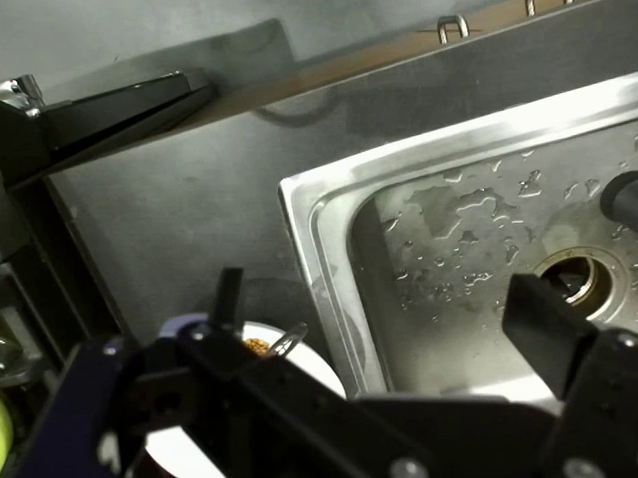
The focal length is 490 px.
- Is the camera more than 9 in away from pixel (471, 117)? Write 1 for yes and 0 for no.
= 1
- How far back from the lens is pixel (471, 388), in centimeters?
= 64
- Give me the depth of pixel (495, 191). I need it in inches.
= 21
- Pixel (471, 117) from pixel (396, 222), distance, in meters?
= 0.18
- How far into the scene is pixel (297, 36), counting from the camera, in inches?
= 39
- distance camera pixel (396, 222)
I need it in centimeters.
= 54
